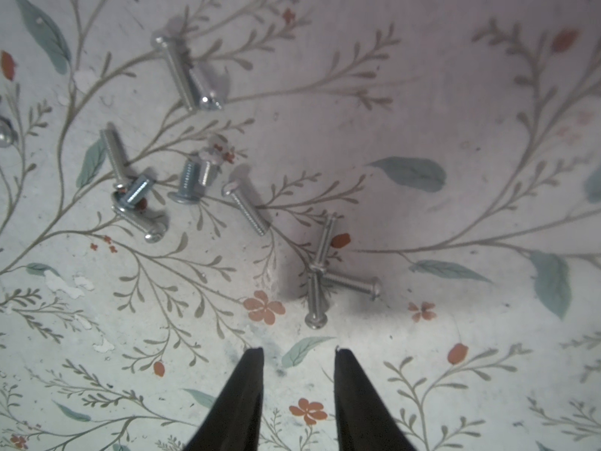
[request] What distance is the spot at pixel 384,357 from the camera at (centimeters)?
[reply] The camera is 12.0 cm from the spot at pixel 384,357.
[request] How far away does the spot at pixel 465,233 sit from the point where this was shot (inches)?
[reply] Close to 3.8 in.
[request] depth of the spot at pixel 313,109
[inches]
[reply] About 3.5 in from the camera.
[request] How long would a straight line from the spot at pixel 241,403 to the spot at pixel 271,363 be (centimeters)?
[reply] Roughly 6.8 cm.
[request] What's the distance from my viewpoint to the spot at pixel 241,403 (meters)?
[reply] It's 0.068 m away.
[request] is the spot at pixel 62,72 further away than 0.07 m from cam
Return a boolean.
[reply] true
